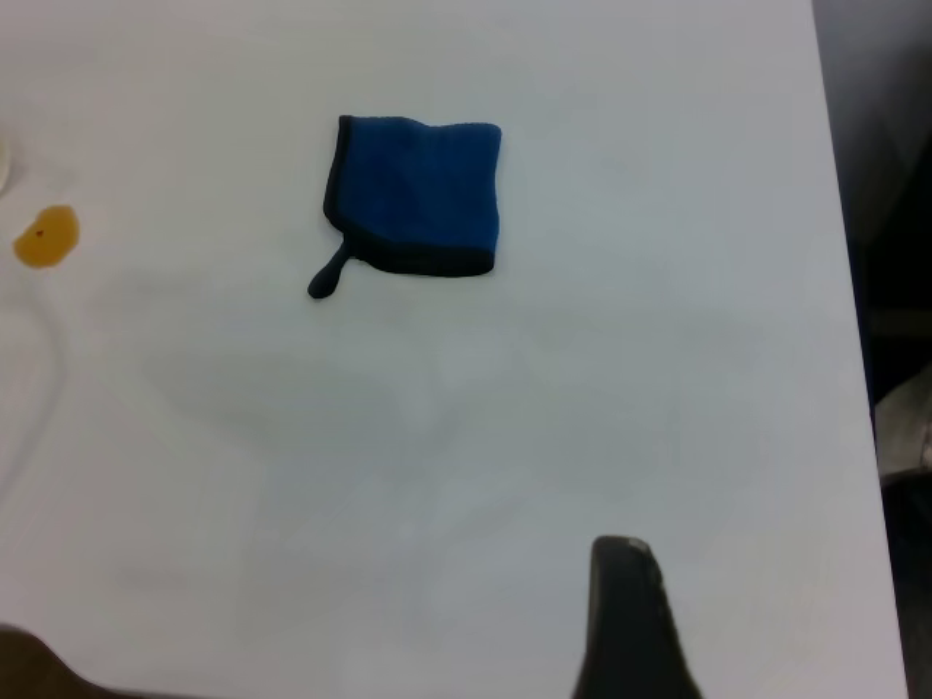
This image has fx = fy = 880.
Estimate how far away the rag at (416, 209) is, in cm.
57.3
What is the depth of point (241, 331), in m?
0.541
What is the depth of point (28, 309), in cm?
54.8
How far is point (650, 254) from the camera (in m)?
0.571
